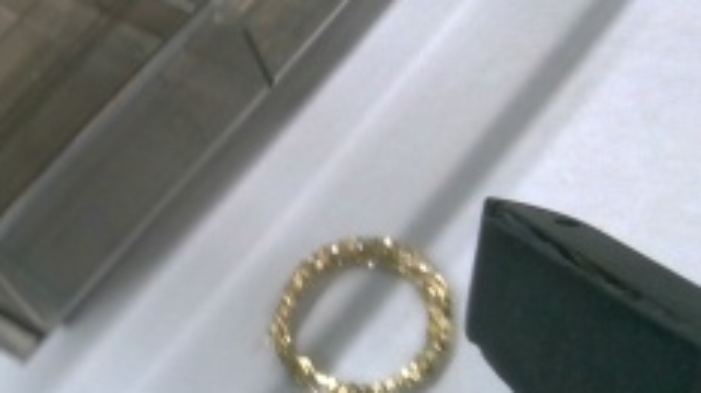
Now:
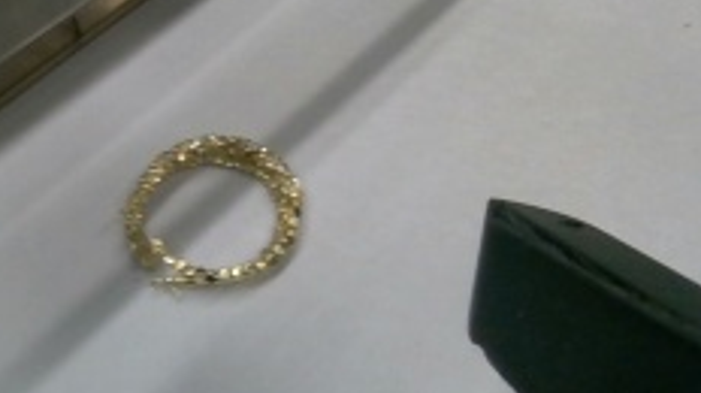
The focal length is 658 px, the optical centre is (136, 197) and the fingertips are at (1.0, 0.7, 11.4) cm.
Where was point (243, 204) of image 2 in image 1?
[391, 305]
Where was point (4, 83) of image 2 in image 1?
[146, 205]
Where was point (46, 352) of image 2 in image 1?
out of view
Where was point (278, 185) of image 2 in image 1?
[424, 283]
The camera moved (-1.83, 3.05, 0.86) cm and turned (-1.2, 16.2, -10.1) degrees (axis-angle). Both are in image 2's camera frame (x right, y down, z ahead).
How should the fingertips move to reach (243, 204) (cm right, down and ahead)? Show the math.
In image 1: (391, 305)
Lens distortion: small
With the camera's turn undone = (391, 305) rotated by (1.2, -16.2, 10.1) degrees = (174, 309)
Shift in y = 309 − 204 = 105 px
Pixels from centre = 309 − 197 = 112 px
Depth = (focal length × move down − pixels from centre × move ahead) / shift = (658 × 3.05 − 112 × 0.86) / 105 = (2006.9 − 96.32) / 105 = 1910.58 / 105 = 18.2 cm
Right of the camera = (x − centre x) × depth / focal length = (243 − 136) × 18.2 / 658 = 3.0 cm
Down from the camera = (y − centre y) × depth / focal length = (204 − 197) × 18.2 / 658 = 0.2 cm
From the fingertips = (right, down, depth) − fingertips = (3.0, 0.2, 18.2) − (1.0, 0.7, 11.4) = (2.0, -0.5, 6.8) cm
Would closing now pinch that exact spot? no
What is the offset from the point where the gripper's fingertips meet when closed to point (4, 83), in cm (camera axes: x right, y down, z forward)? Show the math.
In image 1: (146, 205)
Lens distortion: small
With the camera's turn undone = (146, 205) rotated by (1.2, -16.2, 10.1) degrees = (-44, 176)
Shift in y = 176 − 83 = 93 px
Pixels from centre = 176 − 197 = -21 px
Depth = (focal length × move down − pixels from centre × move ahead) / shift = (658 × 3.05 − (-21) × 0.86) / 93 = (2006.9 − (-18.06)) / 93 = 2024.96 / 93 = 21.8 cm
Right of the camera = (x − centre x) × depth / focal length = (4 − 136) × 21.8 / 658 = -4.4 cm
Down from the camera = (y − centre y) × depth / focal length = (83 − 197) × 21.8 / 658 = -3.8 cm
From the fingertips = (right, down, depth) − fingertips = (-4.4, -3.8, 21.8) − (1.0, 0.7, 11.4) = (-5.4, -4.5, 10.4) cm
Would closing now pinch that exact spot? no
